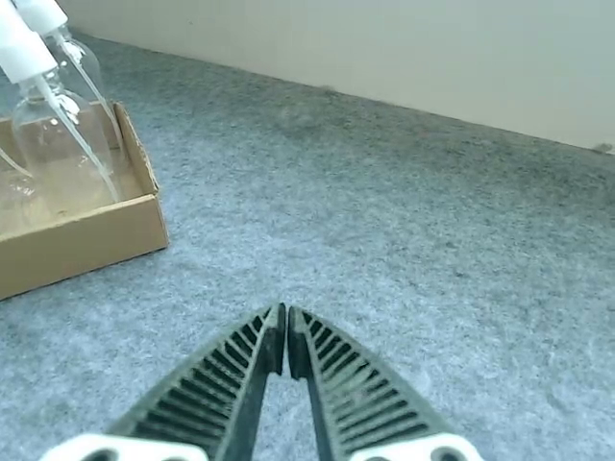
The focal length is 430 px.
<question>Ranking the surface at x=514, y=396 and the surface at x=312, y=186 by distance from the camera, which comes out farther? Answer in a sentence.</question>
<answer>Of the surface at x=514, y=396 and the surface at x=312, y=186, the one farther from the camera is the surface at x=312, y=186.</answer>
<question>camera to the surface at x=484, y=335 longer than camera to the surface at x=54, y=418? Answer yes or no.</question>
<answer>Yes</answer>
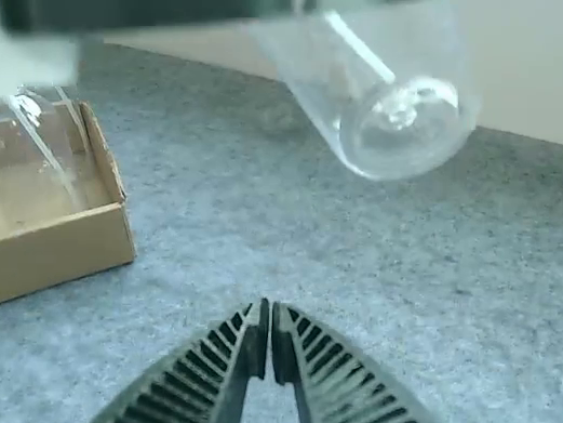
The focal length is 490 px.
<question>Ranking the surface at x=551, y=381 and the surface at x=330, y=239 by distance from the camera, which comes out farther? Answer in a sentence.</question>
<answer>Of the surface at x=551, y=381 and the surface at x=330, y=239, the one farther from the camera is the surface at x=330, y=239.</answer>
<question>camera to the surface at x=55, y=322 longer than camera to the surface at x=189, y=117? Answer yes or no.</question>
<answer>No</answer>
